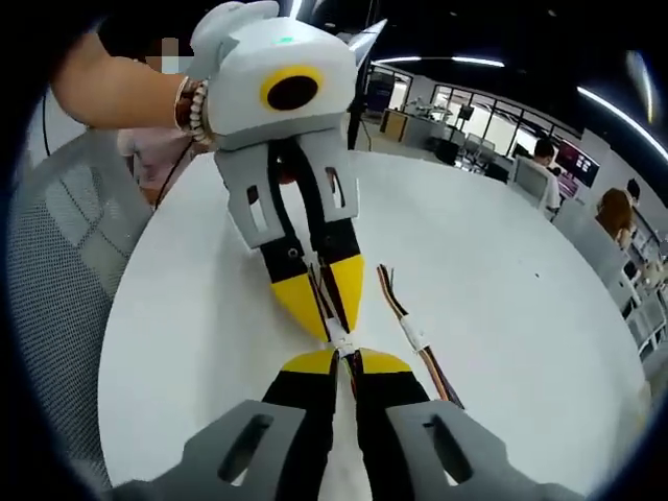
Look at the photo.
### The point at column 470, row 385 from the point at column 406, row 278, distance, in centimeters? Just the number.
12.8

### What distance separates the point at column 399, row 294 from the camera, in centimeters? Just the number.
20.6

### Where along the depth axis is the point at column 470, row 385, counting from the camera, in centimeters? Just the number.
13.9

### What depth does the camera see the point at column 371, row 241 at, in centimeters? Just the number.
26.2

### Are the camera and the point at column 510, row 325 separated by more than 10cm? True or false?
True.

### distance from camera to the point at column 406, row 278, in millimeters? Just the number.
225

